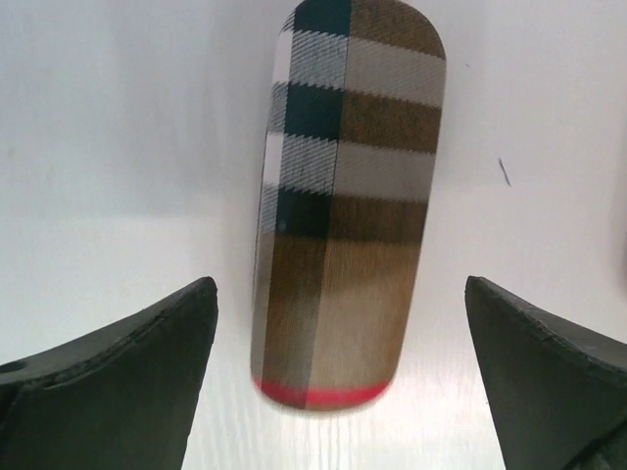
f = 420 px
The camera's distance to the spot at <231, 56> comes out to 16.5 centimeters.
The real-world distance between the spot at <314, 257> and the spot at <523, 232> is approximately 10.1 centimeters.
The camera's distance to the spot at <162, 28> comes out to 16.3 centimeters.
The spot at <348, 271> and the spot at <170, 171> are 8.4 centimeters apart.
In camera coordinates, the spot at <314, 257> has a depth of 14.5 centimeters.
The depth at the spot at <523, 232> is 18.2 centimeters.
